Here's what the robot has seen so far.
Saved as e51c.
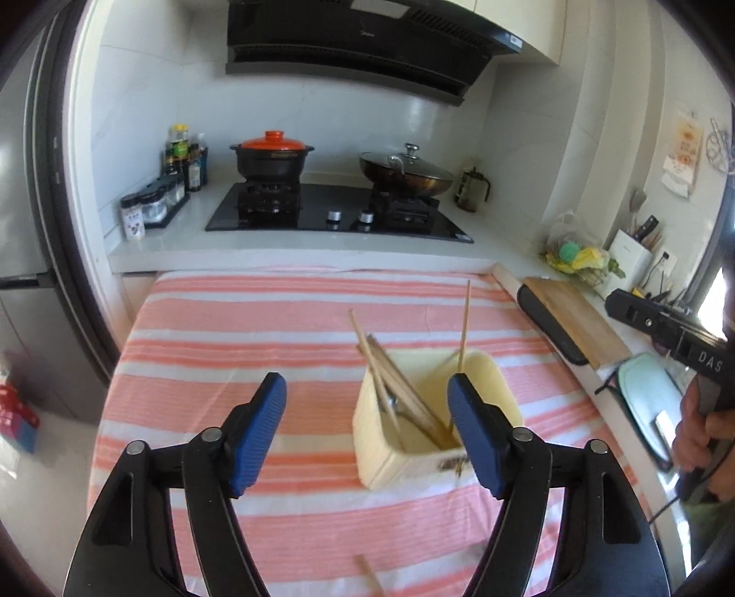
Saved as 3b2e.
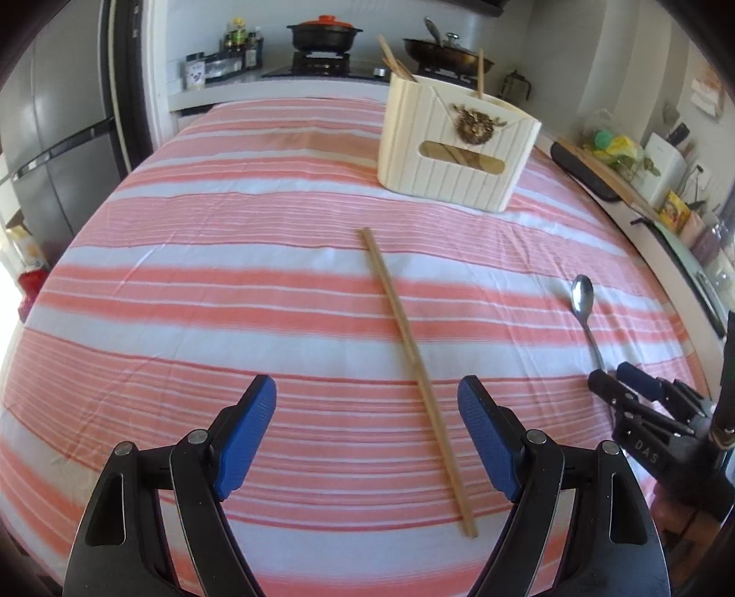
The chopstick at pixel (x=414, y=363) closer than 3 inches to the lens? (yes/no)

No

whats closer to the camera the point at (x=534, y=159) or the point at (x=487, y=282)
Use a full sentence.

Checking the point at (x=534, y=159) against the point at (x=487, y=282), the one with less depth is the point at (x=487, y=282).

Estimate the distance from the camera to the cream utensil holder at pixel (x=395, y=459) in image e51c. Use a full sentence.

The estimated depth of the cream utensil holder at pixel (x=395, y=459) in image e51c from the camera is 8.6 inches.

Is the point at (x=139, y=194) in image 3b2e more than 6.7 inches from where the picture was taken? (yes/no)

Yes

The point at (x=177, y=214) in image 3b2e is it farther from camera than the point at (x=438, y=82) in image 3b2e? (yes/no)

No

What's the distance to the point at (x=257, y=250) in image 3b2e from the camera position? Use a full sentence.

The distance from the camera to the point at (x=257, y=250) in image 3b2e is 8.2 inches.

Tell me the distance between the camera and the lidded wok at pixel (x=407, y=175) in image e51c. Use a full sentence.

The camera sees the lidded wok at pixel (x=407, y=175) in image e51c at a depth of 28.4 inches.

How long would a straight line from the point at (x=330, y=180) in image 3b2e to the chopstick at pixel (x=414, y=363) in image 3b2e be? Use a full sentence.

The actual distance between the point at (x=330, y=180) in image 3b2e and the chopstick at pixel (x=414, y=363) in image 3b2e is close to 8.6 inches.

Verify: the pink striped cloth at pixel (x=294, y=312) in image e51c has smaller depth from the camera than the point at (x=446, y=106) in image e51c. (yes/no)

Yes

